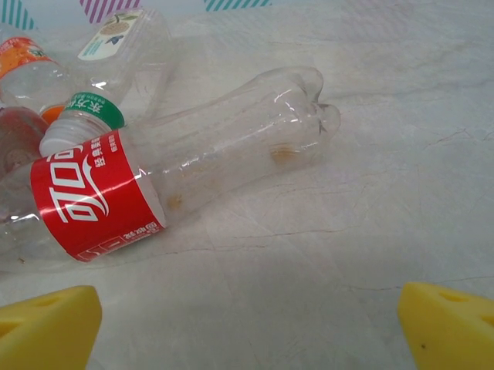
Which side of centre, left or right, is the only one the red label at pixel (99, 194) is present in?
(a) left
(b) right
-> a
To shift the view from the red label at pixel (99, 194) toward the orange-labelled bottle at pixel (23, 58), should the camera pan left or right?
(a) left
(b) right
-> a
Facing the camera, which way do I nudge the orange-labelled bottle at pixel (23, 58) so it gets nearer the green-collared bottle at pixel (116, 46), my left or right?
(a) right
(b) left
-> b
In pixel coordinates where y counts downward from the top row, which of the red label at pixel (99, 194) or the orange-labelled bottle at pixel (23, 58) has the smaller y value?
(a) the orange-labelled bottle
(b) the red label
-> a
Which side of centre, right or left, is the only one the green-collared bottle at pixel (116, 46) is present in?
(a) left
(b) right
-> a
